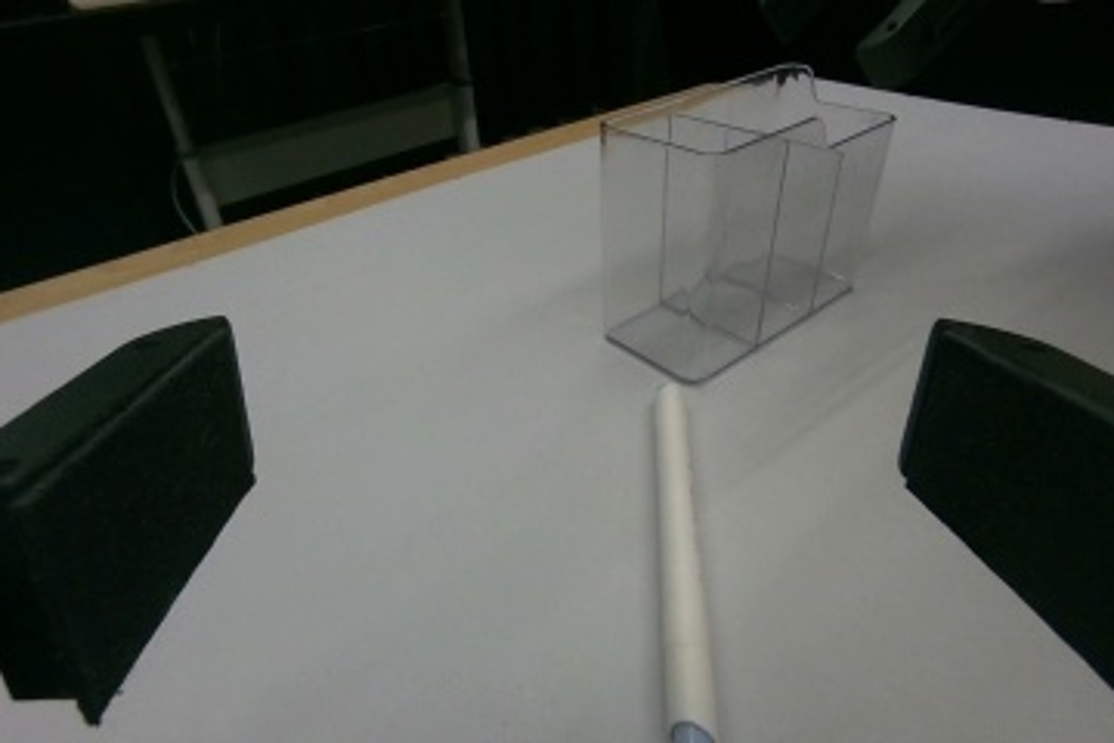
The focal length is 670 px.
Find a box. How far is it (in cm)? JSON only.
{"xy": [747, 233], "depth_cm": 26.4}
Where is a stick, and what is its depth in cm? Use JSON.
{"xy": [679, 571], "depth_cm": 20.5}
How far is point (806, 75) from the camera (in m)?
0.324
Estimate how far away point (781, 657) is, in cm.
19.1
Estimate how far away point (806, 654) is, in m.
0.191
